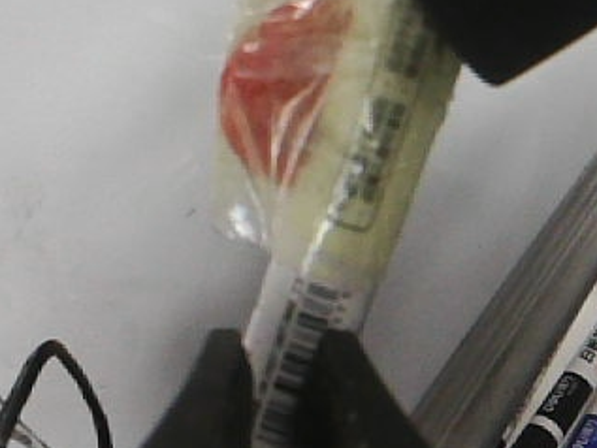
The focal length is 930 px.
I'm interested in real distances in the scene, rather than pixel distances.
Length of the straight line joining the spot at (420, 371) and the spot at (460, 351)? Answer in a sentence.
A string stretched from the spot at (420, 371) to the spot at (460, 351) would measure 1.4 centimeters.
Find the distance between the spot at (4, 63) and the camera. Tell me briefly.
The depth of the spot at (4, 63) is 19.5 centimeters.
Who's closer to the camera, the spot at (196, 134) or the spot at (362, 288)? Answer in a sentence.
Comparing how far the spot at (196, 134) and the spot at (362, 288) are from the camera, the nearer is the spot at (362, 288).
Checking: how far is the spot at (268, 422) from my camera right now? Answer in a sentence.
From where the picture was taken, the spot at (268, 422) is about 9.2 centimeters away.
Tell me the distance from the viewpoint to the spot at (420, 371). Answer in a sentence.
The distance from the camera to the spot at (420, 371) comes out to 23.2 centimeters.
